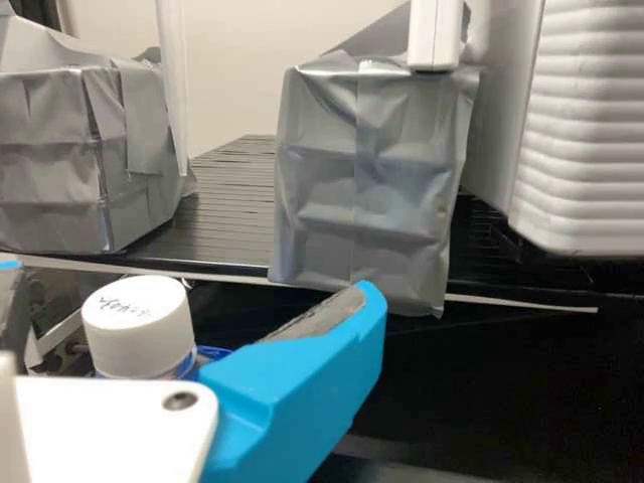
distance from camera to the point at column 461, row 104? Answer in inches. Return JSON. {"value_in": 7.3}
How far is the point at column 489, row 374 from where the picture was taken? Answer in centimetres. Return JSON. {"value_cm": 41.2}
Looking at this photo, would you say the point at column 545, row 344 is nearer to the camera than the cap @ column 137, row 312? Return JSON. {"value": false}
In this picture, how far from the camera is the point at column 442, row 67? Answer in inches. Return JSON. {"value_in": 6.9}
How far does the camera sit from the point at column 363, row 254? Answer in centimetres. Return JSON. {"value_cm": 22.2}
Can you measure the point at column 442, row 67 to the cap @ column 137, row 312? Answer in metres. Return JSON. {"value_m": 0.154}
